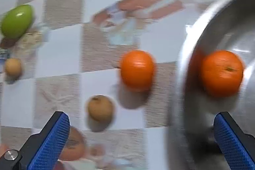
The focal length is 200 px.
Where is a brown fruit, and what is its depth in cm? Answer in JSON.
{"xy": [101, 107], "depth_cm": 17.0}
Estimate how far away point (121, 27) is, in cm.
21.5
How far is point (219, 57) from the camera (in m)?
0.15
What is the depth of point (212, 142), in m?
0.14
